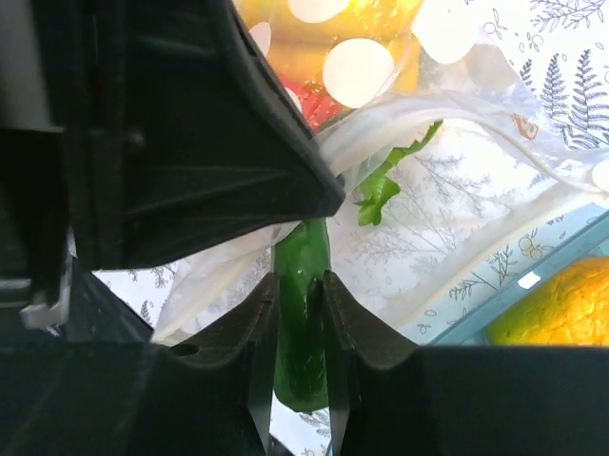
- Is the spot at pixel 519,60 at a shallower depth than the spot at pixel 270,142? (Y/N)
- N
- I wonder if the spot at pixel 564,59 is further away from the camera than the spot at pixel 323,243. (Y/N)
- Y
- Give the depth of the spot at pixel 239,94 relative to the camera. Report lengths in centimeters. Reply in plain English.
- Estimated at 8 centimetres.
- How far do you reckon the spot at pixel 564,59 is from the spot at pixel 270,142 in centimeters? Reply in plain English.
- Looks like 27 centimetres.
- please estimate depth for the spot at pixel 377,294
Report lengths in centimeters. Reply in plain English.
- Approximately 29 centimetres.
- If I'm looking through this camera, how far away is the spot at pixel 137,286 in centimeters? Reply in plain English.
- It's 32 centimetres away.
